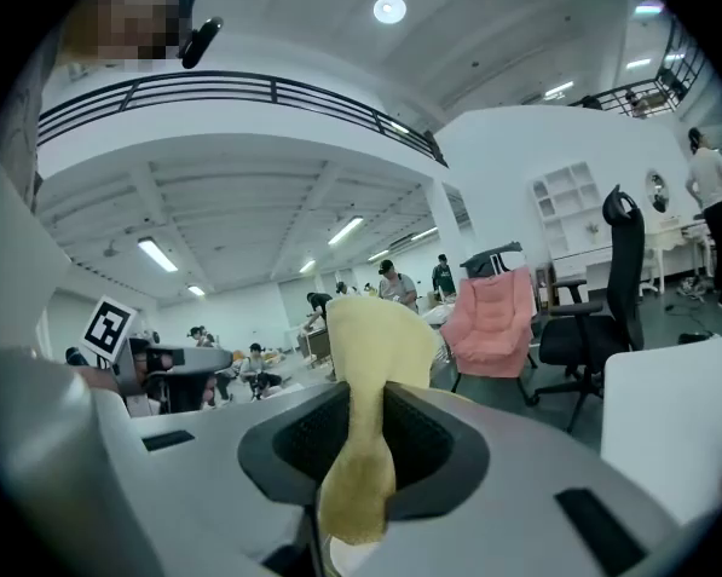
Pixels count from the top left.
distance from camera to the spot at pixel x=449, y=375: 1.57 m.
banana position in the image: No banana visible.
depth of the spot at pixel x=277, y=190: 2.04 m.
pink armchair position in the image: x=490, y=323
